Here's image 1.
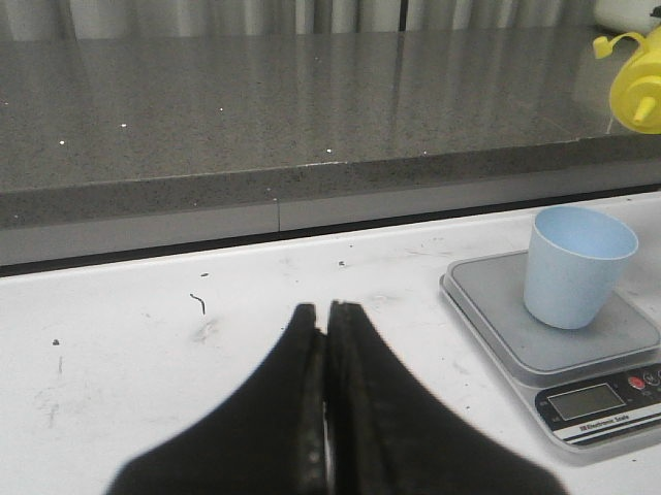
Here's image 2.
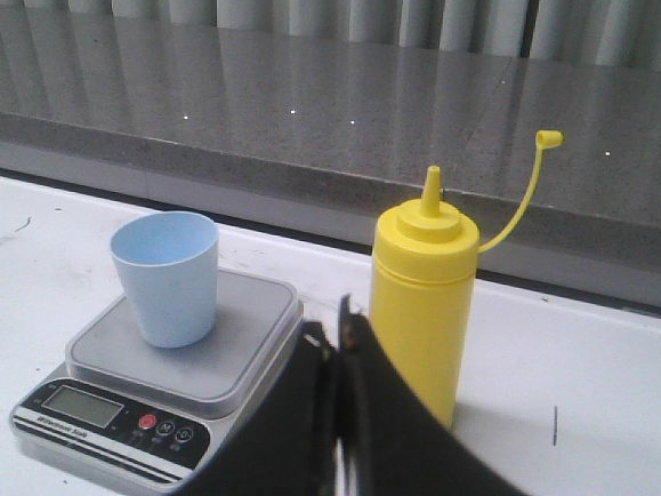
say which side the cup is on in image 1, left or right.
Right

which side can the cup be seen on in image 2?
Left

